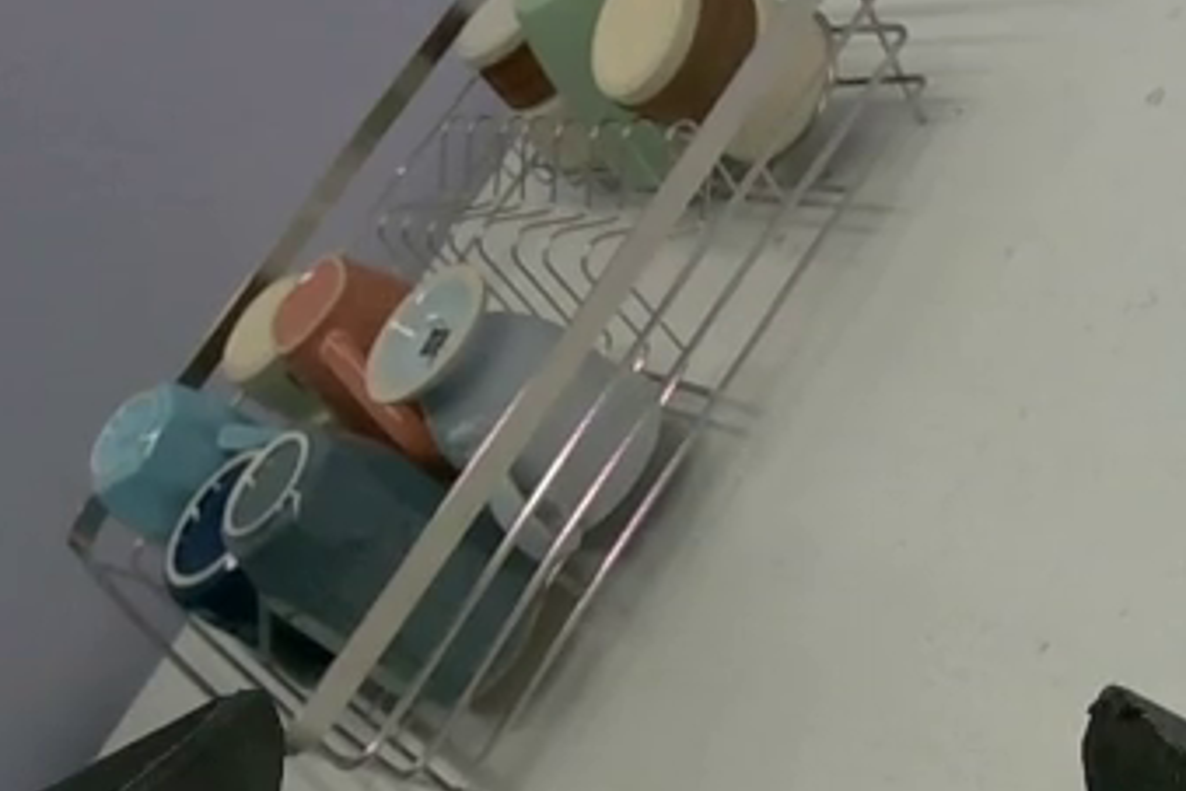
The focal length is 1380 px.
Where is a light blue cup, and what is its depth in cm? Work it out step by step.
Pixel: (166, 439)
Edge pixels: (109, 506), (222, 397)
Size in pixels = √((222 − 109)² + (506 − 397)²) = 157 px
Real size ≈ 7.2 cm
Distance = focal length × real size / size in pixels = 1380 × 7.2 / 157 = 63.3 cm
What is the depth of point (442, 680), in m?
0.557
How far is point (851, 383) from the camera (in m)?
0.558
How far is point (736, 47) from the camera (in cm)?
57.5
